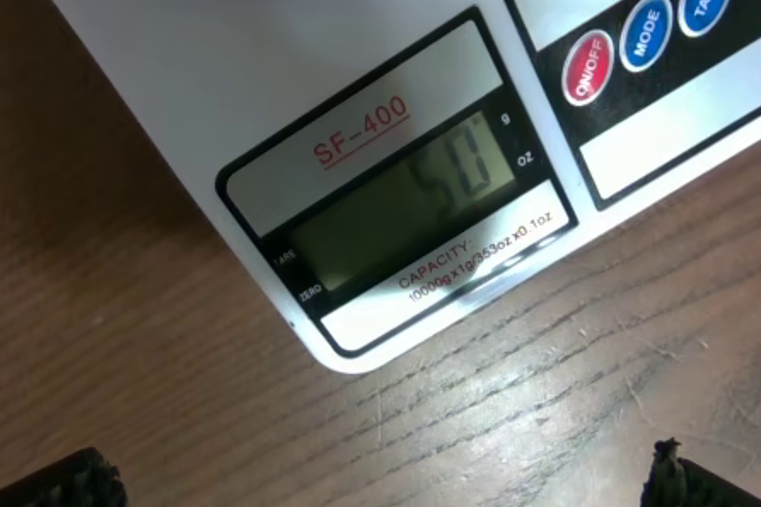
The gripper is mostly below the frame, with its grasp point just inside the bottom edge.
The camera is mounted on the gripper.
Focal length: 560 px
> The white rounded-rectangular digital scale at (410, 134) — how much sideways and how much up or down to line up? Answer in centimeters. Digits only. Use signs: + is left and up.
[-0.6, +5.0]
> Would the gripper still be short of the white rounded-rectangular digital scale after advancing 10 cm in the direction it points?
no
> In the camera on the hand, the display is how much up or down from the gripper center line? Answer in centimeters. Digits only. Use signs: + is up.
+3.1
> How far must the end effector move forward until its tips are level with the display? Answer in centimeters. Digits only.
5.4
